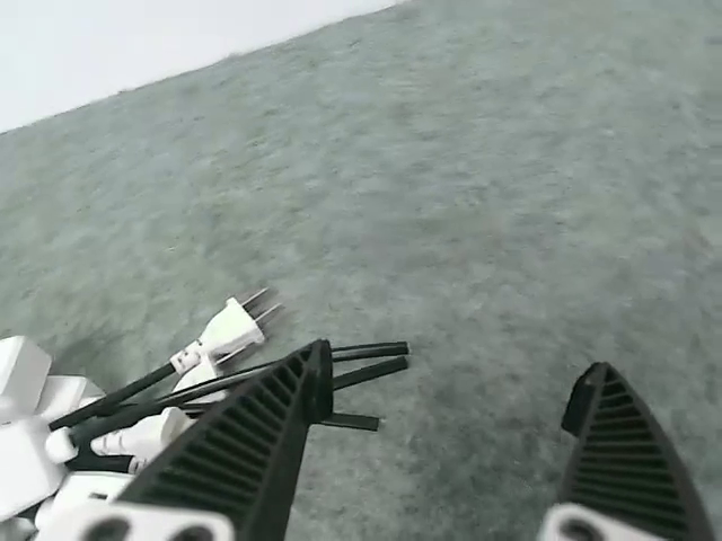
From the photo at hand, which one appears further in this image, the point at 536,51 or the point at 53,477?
the point at 536,51

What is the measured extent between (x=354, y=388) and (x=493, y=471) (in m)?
0.06

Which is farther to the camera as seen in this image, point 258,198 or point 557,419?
point 258,198

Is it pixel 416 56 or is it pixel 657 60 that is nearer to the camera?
pixel 657 60

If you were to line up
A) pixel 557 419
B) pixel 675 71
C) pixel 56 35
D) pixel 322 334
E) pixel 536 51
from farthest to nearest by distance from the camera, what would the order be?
pixel 56 35 > pixel 536 51 > pixel 675 71 > pixel 322 334 > pixel 557 419

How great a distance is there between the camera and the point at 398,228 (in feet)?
0.83

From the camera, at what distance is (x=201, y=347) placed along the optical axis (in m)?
0.22

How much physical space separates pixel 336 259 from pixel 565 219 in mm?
109

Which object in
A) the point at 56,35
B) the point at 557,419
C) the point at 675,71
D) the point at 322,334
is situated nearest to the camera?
the point at 557,419

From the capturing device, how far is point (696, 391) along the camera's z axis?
0.18 m

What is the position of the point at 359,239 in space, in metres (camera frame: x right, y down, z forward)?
(-0.006, -0.016, 0.254)

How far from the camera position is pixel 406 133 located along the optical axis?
0.29 meters

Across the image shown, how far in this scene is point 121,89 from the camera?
1.340 feet

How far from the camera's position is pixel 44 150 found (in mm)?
371

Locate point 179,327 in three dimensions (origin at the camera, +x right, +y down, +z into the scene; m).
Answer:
(-0.093, 0.027, 0.246)

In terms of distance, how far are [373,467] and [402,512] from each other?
0.02 m

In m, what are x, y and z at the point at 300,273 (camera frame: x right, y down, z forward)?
(-0.035, 0.001, 0.249)

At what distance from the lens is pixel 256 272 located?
0.26m

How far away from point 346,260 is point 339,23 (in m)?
0.23

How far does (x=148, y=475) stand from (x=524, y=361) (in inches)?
5.88

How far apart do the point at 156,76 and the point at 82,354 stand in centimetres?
25.7

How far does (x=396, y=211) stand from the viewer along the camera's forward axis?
260 millimetres

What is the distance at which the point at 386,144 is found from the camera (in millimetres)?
292
